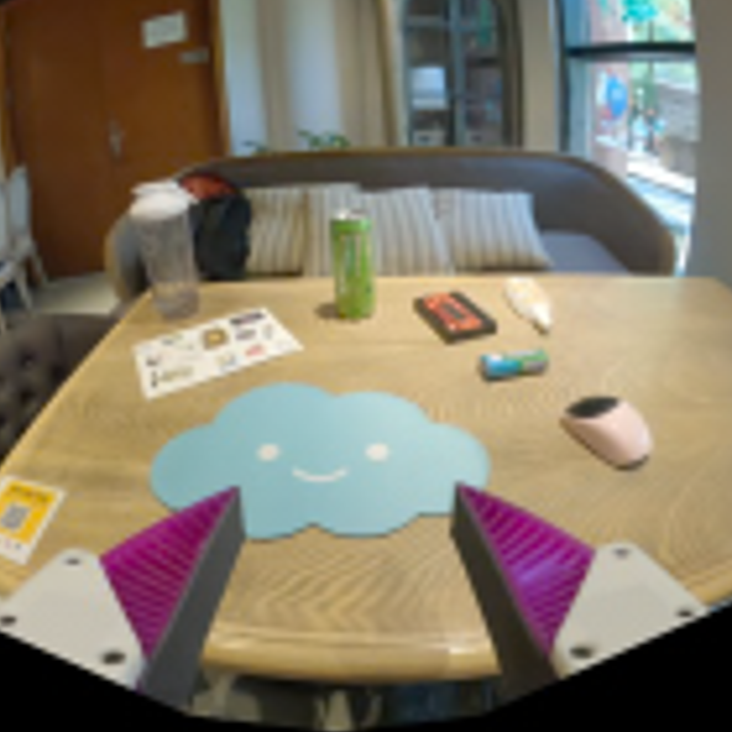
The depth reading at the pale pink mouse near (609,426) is 16in.
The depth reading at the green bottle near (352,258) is 24in.
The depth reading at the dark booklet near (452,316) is 25in.
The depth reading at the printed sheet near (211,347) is 24in.
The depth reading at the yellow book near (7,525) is 13in.
